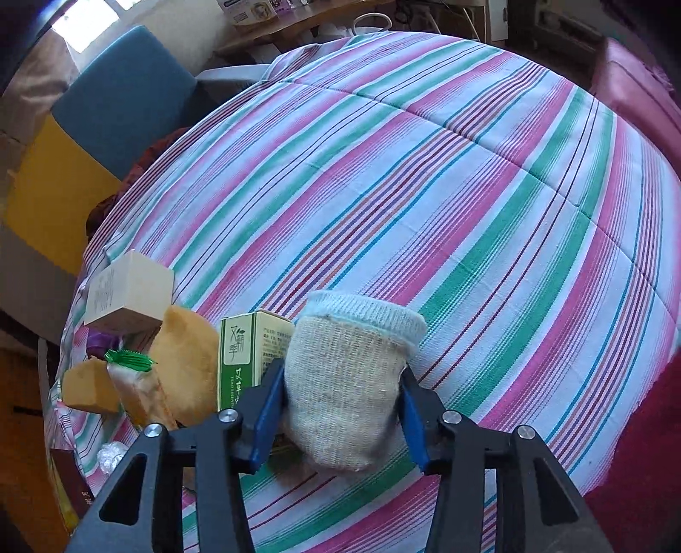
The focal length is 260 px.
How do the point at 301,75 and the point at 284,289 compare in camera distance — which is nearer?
the point at 284,289

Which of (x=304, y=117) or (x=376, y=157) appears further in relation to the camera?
(x=304, y=117)

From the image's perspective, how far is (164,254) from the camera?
8.41 inches

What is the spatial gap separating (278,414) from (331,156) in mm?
181

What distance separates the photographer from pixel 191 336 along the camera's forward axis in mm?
137

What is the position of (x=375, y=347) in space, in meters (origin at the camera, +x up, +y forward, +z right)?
(-0.018, 0.094, 0.013)

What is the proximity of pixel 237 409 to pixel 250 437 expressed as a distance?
0.55 inches

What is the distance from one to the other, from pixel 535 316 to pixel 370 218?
0.11 metres

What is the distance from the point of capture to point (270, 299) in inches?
6.33

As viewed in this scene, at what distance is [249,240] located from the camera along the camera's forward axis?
181 millimetres

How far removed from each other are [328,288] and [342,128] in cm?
14.7

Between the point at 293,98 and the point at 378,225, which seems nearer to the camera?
the point at 378,225

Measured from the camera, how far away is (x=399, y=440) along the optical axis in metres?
0.11

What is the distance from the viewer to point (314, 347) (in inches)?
3.81

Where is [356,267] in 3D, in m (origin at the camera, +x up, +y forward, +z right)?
(0.017, 0.149, 0.010)

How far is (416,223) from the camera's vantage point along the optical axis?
146 mm

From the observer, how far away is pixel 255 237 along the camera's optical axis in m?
0.18
